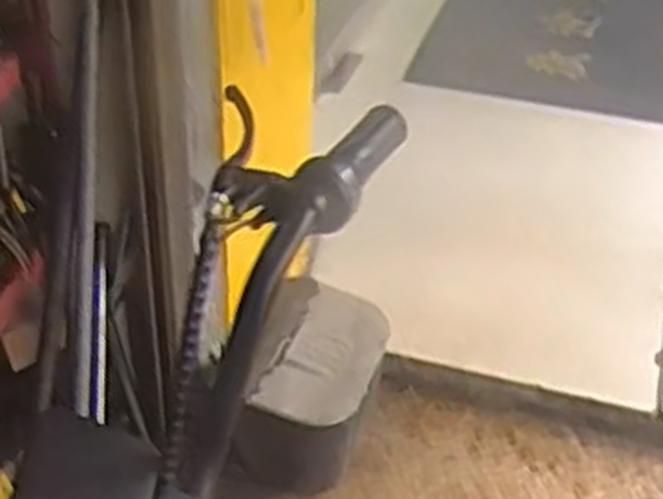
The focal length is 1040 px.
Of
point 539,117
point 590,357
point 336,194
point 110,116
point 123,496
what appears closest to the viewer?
point 123,496

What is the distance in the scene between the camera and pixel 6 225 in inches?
58.95

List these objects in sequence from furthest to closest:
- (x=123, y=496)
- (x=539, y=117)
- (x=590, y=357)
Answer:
(x=539, y=117) → (x=590, y=357) → (x=123, y=496)

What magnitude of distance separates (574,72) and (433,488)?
4.795ft

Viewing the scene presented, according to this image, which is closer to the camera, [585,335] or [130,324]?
[130,324]

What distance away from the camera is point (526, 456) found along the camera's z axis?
6.033 feet

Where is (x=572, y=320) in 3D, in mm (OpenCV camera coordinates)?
(481, 143, 2094)

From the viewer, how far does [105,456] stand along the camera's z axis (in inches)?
24.81

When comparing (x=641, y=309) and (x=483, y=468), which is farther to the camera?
(x=641, y=309)

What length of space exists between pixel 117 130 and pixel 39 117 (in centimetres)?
14.2

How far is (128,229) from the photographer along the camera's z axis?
1.683 m

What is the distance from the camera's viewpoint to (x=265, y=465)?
1710mm

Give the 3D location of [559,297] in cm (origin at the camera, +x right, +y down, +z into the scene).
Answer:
(46.0, 9.7, 211.9)

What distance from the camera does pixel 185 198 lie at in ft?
5.356

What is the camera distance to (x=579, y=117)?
8.657 ft

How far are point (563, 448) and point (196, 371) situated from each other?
1333 millimetres

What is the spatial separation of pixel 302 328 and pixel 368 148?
1.102 meters

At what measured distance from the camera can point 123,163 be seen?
1600 mm

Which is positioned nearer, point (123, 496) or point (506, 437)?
point (123, 496)

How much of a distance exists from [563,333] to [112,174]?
0.973 meters

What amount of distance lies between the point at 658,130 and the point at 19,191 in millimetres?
1651

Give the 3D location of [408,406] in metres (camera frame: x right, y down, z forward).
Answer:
(0.141, 0.289, 1.905)

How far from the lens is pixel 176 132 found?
156.4 cm
